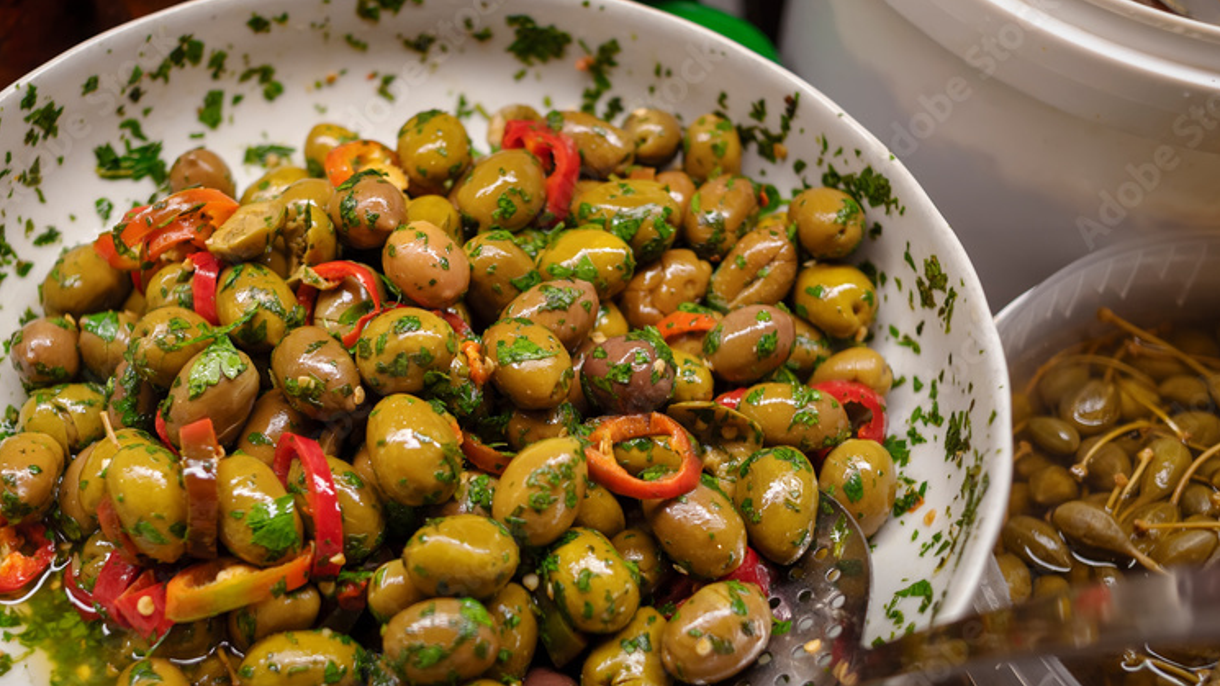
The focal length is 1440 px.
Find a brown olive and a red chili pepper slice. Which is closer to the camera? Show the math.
Brown olive: at (749, 343), depth ≈ 31.7 cm
Red chili pepper slice: at (230, 586), depth ≈ 27.5 cm
Depths: 27.5 < 31.7
Answer: red chili pepper slice
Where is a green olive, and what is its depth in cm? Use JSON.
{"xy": [302, 673], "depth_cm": 27.1}
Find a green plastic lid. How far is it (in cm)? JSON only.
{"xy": [722, 25], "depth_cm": 40.4}
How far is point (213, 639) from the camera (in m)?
0.290
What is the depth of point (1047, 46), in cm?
32.1
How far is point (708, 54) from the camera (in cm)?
35.4
